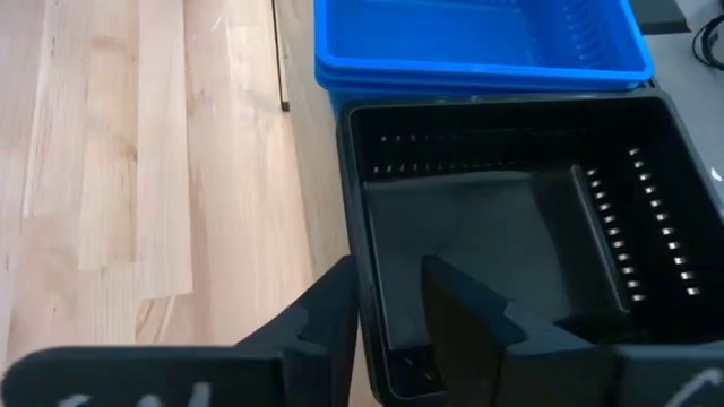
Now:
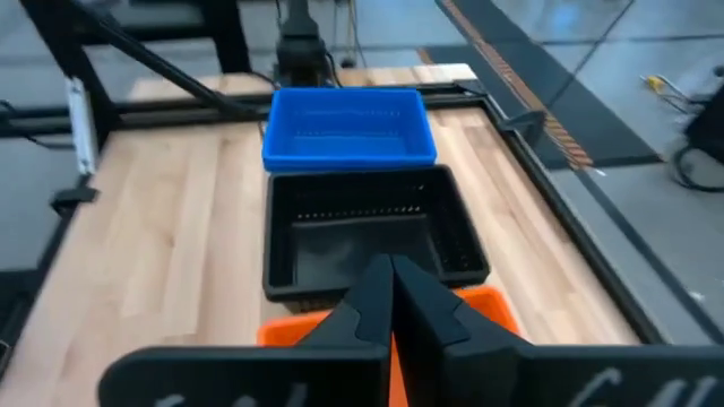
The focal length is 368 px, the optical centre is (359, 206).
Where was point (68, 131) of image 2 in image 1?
out of view
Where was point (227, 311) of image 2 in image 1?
[232, 260]
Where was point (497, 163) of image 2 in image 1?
hidden
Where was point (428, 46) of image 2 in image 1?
out of view
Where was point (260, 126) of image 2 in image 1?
out of view
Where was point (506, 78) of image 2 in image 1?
out of view
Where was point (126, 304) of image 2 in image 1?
[81, 250]
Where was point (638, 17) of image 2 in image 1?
out of view
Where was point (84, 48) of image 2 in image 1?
out of view
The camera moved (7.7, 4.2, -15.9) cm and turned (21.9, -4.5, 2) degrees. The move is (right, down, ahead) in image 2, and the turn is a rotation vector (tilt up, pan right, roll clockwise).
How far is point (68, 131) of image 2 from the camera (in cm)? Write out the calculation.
Match in image 1: out of view, so can't triangulate
Depth ≈ 66.4 cm
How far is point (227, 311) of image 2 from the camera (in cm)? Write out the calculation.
Match in image 1: (232, 260)
Lens distortion: small
Corrected for the turn = (232, 260) rotated by (-21.9, 4.5, -2) degrees = (253, 422)
Parallax in y = 422 - 311 = 111 px
Pixels from centre = 422 - 206 = 216 px
Depth = (focal length × move down - pixels from centre × move ahead) / parallax = (368 × 4.2 - 216 × (-15.9)) / 111 = (1545.6 - (-3434.4)) / 111 = 4980 / 111 = 44.9 cm
